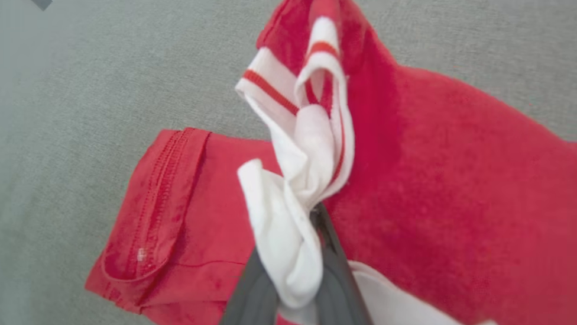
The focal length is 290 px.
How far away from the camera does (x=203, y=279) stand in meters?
0.157

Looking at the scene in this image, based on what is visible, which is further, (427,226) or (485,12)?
(485,12)

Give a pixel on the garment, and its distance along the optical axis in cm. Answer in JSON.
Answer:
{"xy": [455, 191], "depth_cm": 14.4}

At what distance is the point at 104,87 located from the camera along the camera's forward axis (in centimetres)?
26.1

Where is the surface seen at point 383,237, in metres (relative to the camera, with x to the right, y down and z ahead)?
(0.047, 0.037, 0.141)

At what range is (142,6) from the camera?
302mm

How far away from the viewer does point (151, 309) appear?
6.50 inches

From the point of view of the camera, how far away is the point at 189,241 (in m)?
0.171

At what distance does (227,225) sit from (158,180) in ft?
0.182

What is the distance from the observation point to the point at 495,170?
0.143 metres

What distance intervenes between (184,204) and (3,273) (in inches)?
7.08

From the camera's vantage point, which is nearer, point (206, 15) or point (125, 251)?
point (125, 251)

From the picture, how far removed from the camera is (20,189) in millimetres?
254

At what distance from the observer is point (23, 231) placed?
0.235 meters

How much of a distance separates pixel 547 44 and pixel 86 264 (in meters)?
0.343

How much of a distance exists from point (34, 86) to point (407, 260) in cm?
38.0

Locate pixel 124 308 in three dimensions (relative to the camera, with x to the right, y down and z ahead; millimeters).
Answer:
(-96, 86, 171)

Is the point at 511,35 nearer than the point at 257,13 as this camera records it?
Yes
